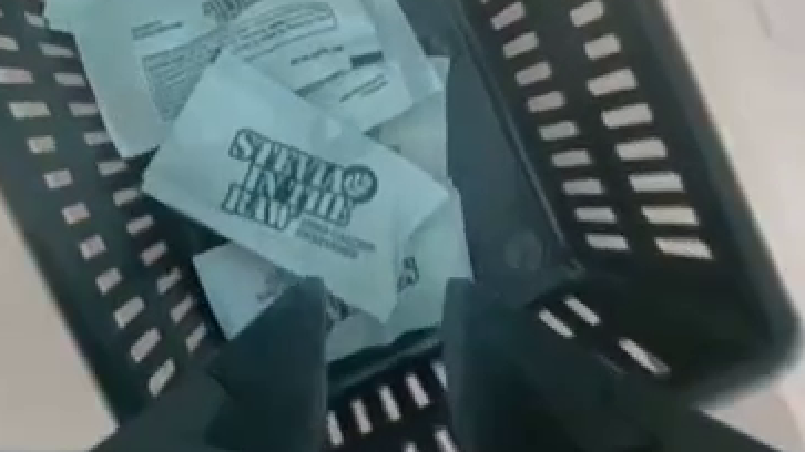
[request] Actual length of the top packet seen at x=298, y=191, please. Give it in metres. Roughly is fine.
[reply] 0.06 m
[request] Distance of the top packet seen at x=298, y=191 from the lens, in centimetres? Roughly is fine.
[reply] 16 cm
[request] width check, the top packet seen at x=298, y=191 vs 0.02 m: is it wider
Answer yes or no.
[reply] yes
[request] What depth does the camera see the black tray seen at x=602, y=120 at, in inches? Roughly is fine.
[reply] 6 in
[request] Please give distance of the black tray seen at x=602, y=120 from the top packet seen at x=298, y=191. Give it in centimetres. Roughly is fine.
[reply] 6 cm
